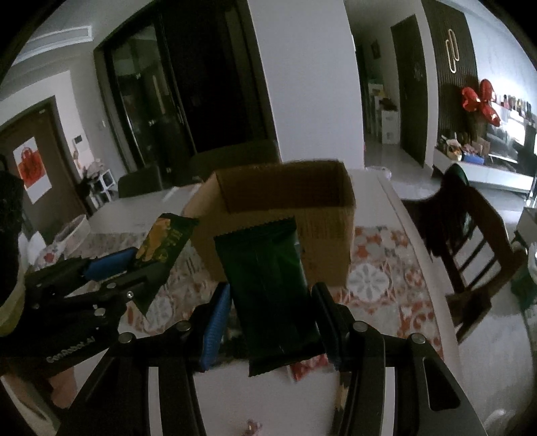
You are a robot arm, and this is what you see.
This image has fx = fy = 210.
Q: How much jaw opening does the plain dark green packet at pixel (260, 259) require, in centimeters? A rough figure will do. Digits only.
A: 4
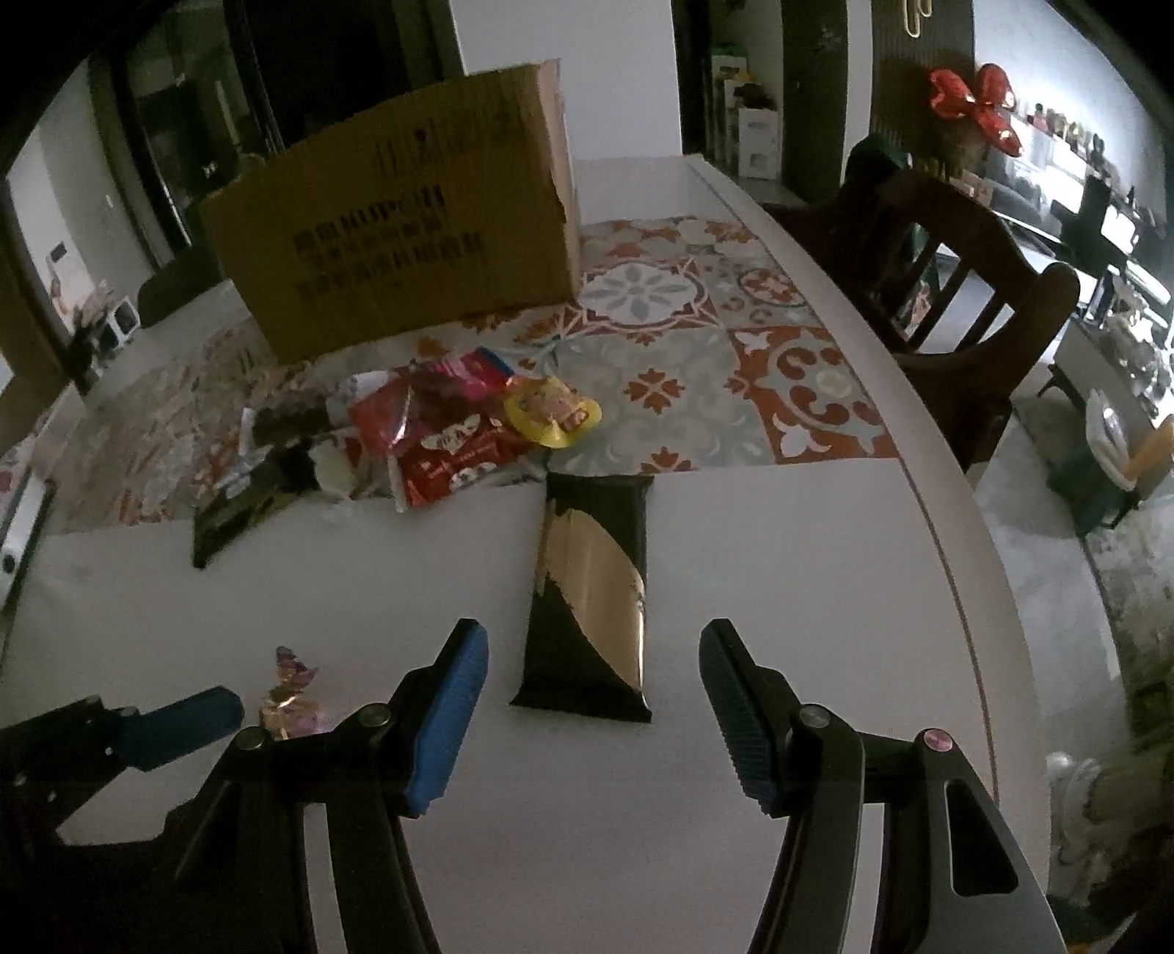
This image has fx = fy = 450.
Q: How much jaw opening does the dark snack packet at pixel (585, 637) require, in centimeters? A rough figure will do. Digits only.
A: 3
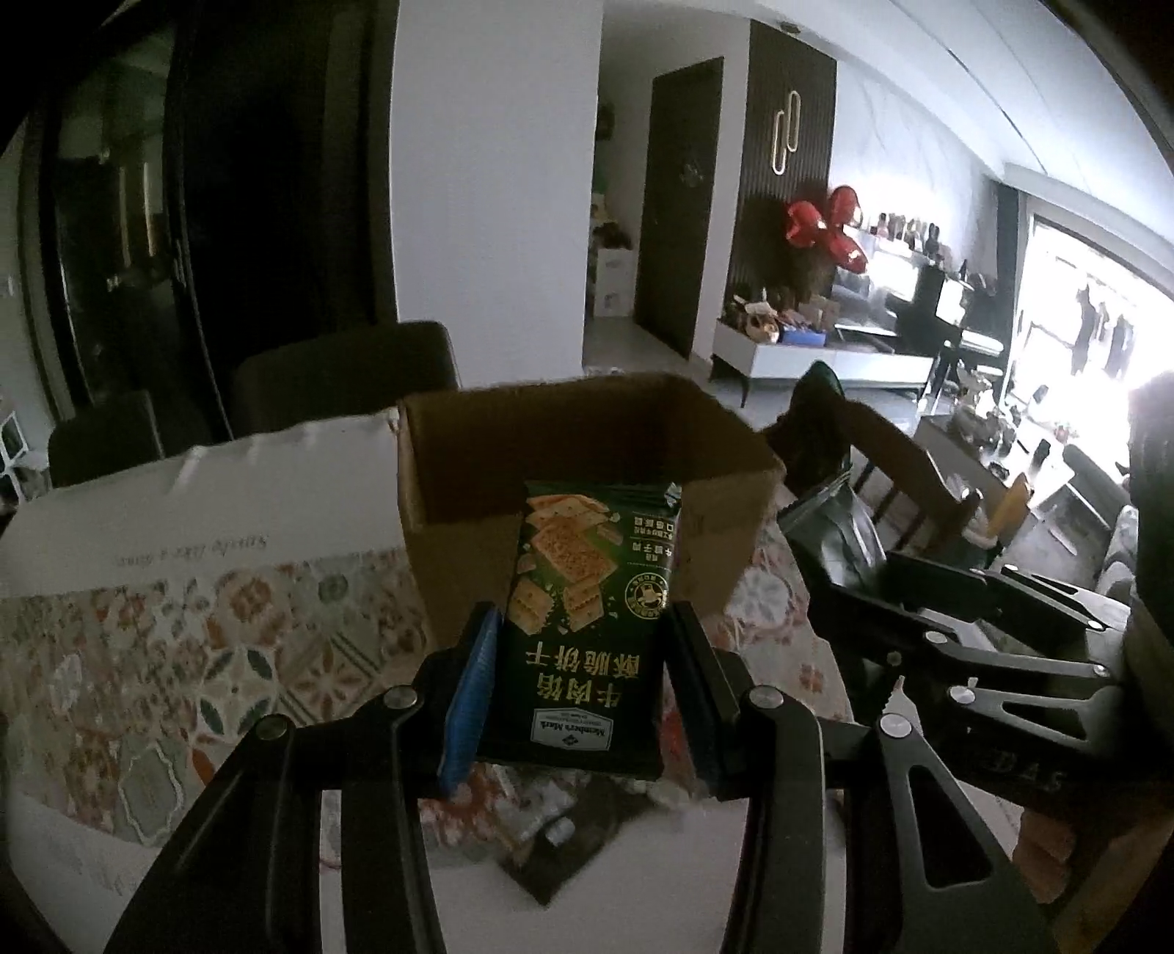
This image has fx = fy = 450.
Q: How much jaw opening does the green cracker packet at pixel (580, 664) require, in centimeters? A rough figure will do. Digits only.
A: 4
